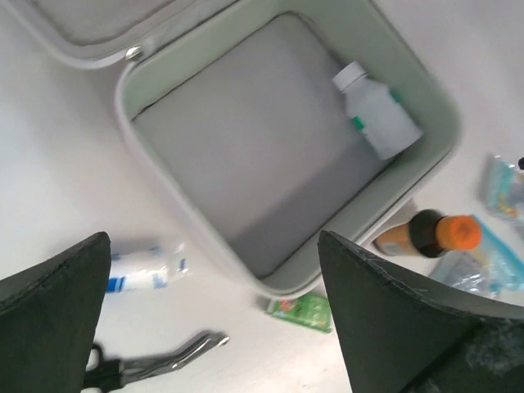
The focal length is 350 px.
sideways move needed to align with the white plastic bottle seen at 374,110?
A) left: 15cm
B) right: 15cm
B
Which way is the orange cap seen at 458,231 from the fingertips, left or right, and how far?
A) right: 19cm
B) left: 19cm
A
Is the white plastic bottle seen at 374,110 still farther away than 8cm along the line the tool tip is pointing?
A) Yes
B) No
A
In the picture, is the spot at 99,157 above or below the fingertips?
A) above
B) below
A
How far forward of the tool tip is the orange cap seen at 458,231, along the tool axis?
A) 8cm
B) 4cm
A
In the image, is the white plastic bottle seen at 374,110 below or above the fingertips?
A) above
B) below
A
